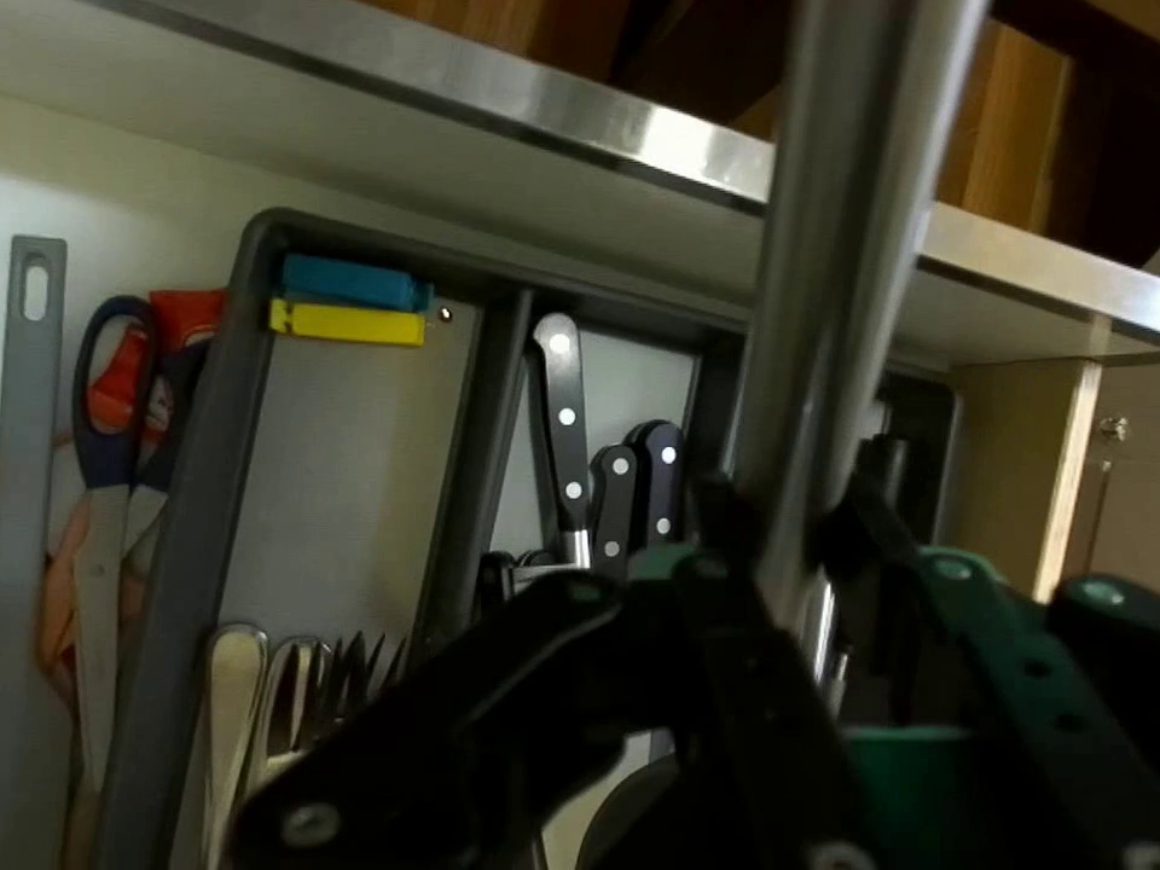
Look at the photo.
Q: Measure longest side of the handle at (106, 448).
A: 82 millimeters
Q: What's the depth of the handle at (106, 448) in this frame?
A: 372 millimeters
